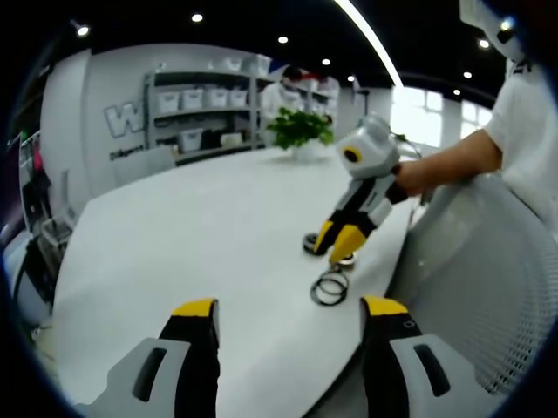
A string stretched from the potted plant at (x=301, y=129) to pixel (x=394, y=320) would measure 925mm.
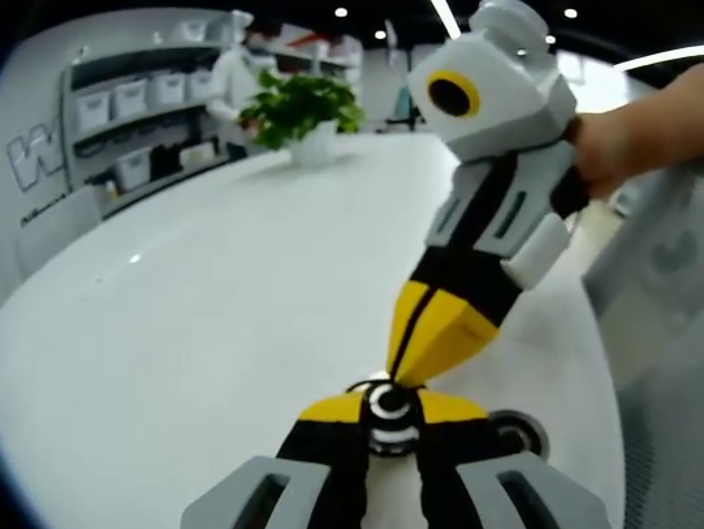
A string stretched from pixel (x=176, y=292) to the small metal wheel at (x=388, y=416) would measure 252mm.
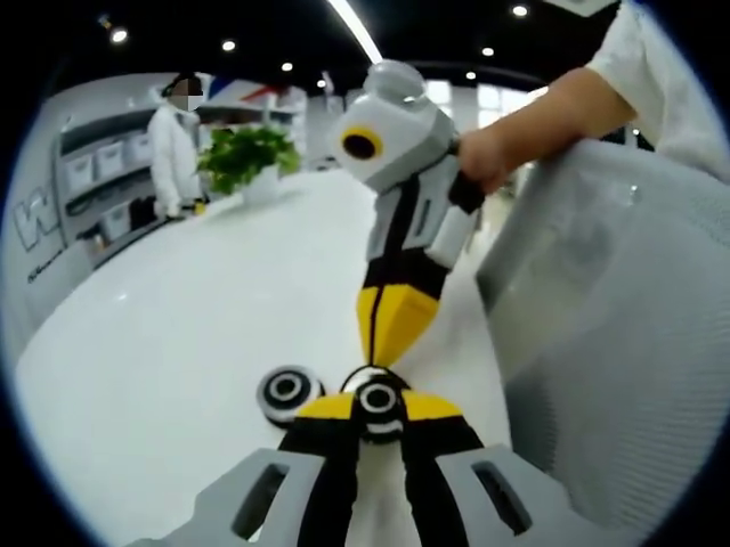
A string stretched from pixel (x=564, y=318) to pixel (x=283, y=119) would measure 4280mm.
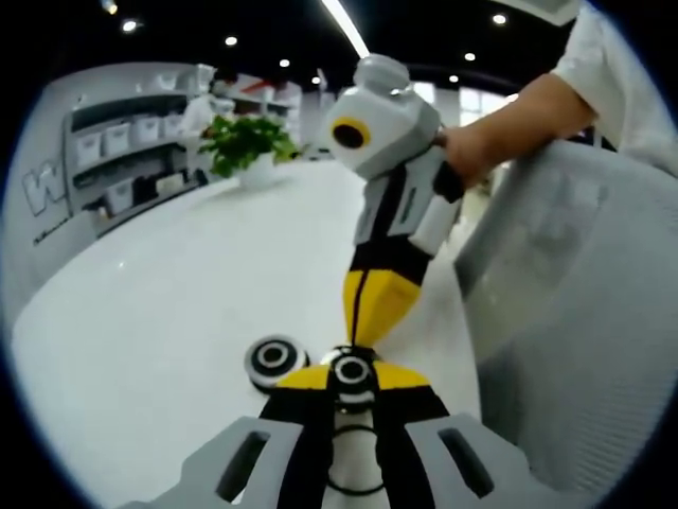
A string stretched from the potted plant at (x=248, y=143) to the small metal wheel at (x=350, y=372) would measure 754mm.
